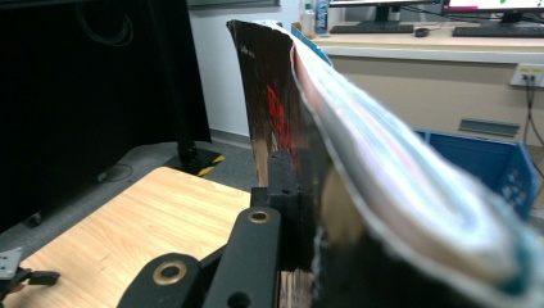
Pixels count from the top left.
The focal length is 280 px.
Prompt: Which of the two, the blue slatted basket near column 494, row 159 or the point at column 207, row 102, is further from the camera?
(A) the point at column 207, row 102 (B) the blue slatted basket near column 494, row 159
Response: A

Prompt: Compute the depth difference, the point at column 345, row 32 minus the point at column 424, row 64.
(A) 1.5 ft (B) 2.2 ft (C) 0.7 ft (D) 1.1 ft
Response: D

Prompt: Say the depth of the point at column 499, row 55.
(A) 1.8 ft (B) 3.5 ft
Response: B

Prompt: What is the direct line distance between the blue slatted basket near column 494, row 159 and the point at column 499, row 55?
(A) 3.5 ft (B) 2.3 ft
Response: A

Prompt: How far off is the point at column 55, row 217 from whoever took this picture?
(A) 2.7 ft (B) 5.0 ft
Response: B

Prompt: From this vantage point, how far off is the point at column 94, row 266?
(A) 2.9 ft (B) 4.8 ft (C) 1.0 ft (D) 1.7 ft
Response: D

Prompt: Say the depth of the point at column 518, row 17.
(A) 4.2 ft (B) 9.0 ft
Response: A

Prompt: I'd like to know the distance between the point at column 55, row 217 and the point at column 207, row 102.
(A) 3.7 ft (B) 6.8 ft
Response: A

